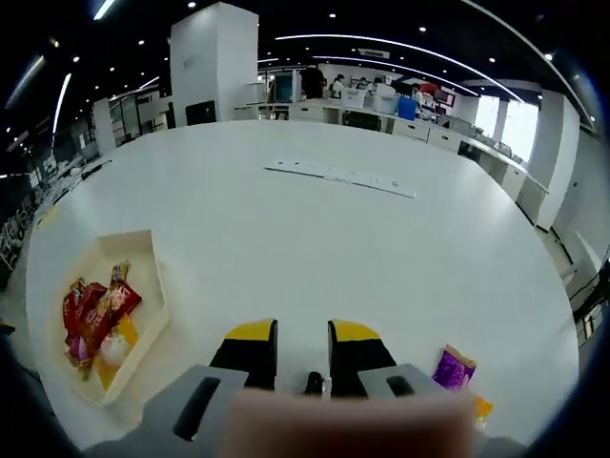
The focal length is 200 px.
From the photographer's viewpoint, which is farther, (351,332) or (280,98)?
(280,98)

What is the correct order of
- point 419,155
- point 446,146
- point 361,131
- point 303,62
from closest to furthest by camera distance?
point 419,155
point 361,131
point 446,146
point 303,62

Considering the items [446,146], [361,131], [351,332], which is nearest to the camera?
[351,332]

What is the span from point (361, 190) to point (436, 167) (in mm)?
339

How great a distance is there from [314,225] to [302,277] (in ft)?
0.264

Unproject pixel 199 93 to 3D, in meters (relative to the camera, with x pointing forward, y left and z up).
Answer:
(2.109, 1.474, 1.976)

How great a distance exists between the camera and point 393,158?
1.562ft

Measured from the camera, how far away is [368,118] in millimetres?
2652

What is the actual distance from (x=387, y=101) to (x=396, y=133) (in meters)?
0.404

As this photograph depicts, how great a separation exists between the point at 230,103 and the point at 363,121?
2027 mm

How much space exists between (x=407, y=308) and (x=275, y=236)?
0.529 feet

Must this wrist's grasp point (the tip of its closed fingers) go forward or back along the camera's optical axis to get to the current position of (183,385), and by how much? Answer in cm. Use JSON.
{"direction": "back", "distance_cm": 8.1}

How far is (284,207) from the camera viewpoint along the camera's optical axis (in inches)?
10.96

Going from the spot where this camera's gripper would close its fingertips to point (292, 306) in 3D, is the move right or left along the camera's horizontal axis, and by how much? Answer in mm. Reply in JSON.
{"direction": "left", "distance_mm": 20}

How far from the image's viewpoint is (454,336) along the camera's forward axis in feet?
0.418

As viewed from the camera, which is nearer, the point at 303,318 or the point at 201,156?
the point at 303,318

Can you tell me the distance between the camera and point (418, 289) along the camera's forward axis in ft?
0.566

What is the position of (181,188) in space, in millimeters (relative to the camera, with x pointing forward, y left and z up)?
(332, 233, 84)

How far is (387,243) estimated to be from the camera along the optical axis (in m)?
0.225

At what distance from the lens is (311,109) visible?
1.942 meters

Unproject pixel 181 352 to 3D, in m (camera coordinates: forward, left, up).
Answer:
(0.119, 0.097, -0.097)

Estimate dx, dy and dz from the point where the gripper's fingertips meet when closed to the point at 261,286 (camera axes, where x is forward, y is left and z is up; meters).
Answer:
(0.050, 0.049, 0.005)

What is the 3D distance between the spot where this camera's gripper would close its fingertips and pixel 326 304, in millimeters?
38

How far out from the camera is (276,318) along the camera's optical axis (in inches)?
6.06

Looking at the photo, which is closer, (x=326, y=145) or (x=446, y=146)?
(x=326, y=145)

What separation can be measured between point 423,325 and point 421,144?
0.815 meters

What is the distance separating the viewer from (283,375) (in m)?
0.116
